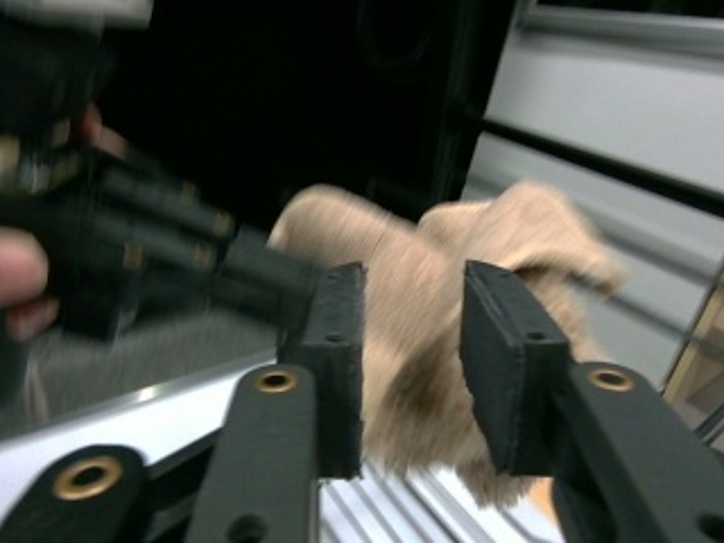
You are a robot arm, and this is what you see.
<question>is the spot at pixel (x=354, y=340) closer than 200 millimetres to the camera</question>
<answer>yes</answer>
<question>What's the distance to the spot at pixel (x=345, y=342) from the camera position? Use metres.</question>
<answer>0.076 metres</answer>
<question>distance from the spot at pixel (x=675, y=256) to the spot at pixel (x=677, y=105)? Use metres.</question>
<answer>0.365 metres</answer>
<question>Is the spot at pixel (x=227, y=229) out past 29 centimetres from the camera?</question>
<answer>no</answer>
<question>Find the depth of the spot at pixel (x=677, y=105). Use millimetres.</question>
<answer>1117 millimetres</answer>
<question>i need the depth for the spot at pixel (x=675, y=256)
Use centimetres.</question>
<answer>121.0 centimetres</answer>
